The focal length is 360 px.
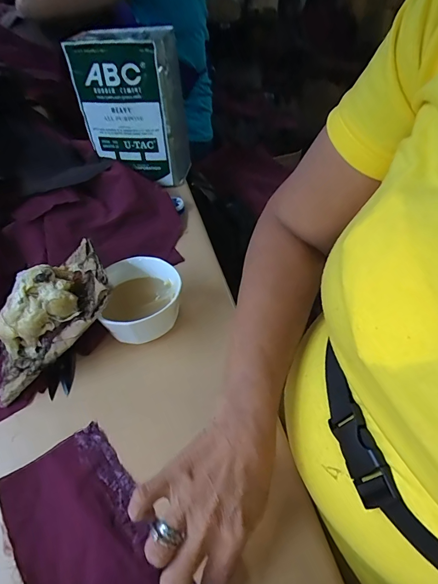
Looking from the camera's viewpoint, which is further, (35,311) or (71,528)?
(35,311)

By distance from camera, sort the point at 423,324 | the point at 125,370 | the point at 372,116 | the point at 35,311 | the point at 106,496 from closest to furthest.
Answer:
the point at 423,324 < the point at 372,116 < the point at 106,496 < the point at 35,311 < the point at 125,370

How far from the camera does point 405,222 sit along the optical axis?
0.593ft

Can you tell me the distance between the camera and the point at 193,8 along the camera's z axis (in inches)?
34.17

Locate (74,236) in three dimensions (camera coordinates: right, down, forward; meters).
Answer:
(-0.207, -0.080, 0.515)

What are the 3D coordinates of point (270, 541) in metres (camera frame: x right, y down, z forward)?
(0.040, 0.192, 0.277)

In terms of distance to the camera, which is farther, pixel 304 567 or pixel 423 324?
pixel 304 567

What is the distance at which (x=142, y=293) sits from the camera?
42.4 centimetres

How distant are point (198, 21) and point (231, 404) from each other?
988mm

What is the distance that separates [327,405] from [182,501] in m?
0.120

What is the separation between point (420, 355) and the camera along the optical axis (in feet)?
0.553

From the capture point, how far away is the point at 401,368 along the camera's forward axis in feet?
0.576

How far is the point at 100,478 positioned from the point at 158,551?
11.5cm

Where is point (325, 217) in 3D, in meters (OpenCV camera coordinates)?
(0.087, -0.061, 0.293)

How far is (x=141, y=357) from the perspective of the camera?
0.407m

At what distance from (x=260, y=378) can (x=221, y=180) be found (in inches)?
34.33

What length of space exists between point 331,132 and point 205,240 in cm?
31.3

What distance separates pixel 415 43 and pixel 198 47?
90.5cm

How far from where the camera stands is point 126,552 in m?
0.271

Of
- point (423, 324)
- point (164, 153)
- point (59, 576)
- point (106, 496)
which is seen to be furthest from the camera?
point (164, 153)

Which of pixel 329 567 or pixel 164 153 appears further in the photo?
pixel 164 153

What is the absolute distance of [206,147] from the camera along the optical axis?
121.3cm

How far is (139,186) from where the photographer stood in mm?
587
